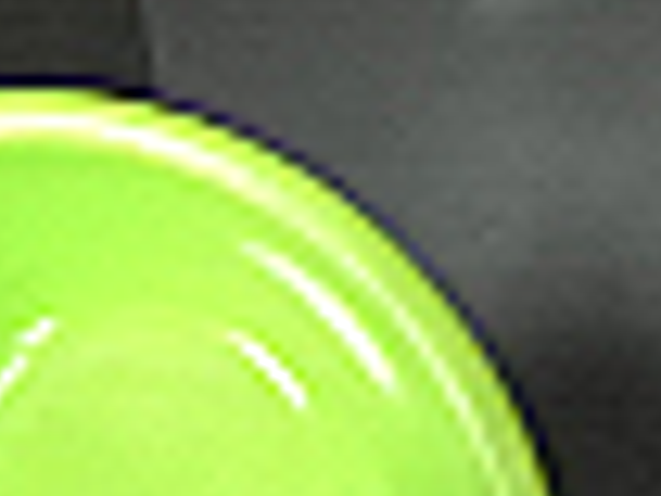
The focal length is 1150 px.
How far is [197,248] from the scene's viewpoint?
0.192 metres

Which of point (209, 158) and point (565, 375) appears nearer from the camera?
point (209, 158)

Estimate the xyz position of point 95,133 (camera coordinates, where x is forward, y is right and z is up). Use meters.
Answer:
(0.170, -0.035, 0.017)

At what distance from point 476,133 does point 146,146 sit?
257 millimetres

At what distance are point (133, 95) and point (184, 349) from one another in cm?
32.3

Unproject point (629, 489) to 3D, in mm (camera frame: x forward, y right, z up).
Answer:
(380, 96, -77)

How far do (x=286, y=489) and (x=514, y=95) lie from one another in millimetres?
248

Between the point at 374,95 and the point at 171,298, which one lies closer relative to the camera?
the point at 171,298

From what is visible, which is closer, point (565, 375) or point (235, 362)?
point (235, 362)

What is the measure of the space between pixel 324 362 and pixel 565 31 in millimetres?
246

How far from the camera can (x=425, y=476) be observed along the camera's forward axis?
7.31 inches

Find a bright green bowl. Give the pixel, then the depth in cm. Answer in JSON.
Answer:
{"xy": [44, 438], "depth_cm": 19.3}

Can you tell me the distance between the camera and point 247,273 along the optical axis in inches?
7.58

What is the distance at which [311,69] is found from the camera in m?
0.437

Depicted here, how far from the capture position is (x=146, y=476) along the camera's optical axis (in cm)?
19.1

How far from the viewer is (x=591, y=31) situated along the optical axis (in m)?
0.401

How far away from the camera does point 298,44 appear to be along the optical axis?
0.439 m

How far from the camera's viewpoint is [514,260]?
40.4 cm
